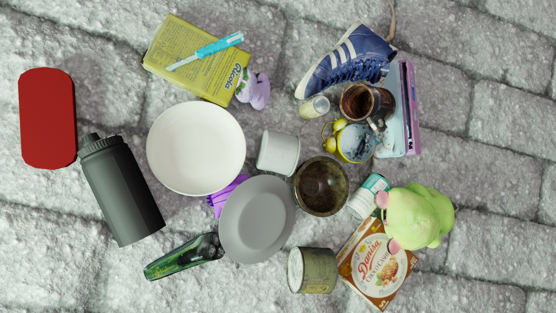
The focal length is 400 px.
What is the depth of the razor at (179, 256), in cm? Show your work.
Opposite edges: (143, 269), (220, 244)
Real size across the view ≈ 14.9 cm
Size in pixels = √((220 − 143)² + (269 − 244)²) = 81 px
Depth = focal length × real size / size in pixels = 400 × 14.9 / 81 = 73.6 cm
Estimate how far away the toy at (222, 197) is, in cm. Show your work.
Opposite edges: (246, 174), (214, 218)
Real size across the view ≈ 10.4 cm
Size in pixels = √((246 − 214)² + (218 − 174)²) = 54 px
Depth = focal length × real size / size in pixels = 400 × 10.4 / 54 = 77.0 cm
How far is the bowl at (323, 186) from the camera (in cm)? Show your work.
Opposite edges: (320, 155), (320, 217)
Real size across the view ≈ 12.6 cm
Size in pixels = 217 − 155 = 62 px
Depth = focal length × real size / size in pixels = 400 × 12.6 / 62 = 81.3 cm
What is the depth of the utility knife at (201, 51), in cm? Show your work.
Opposite edges: (166, 70), (243, 34)
Real size across the view ≈ 15.9 cm
Size in pixels = √((243 − 166)² + (70 − 34)²) = 85 px
Depth = focal length × real size / size in pixels = 400 × 15.9 / 85 = 74.8 cm
